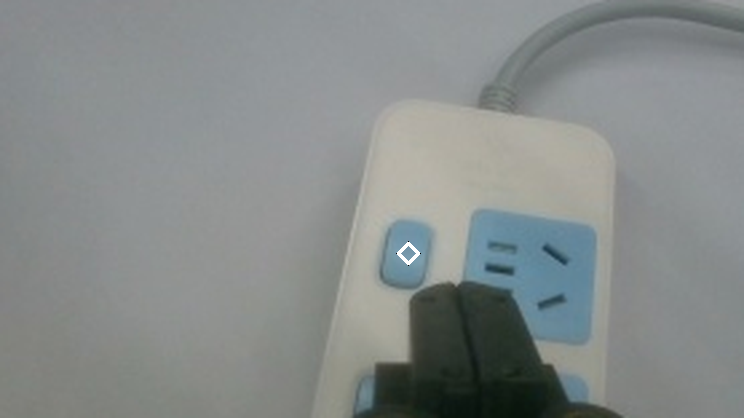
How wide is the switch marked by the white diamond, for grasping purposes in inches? The switch marked by the white diamond: about 0.5 in.
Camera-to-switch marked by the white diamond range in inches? It's roughly 6.2 in from the lens.
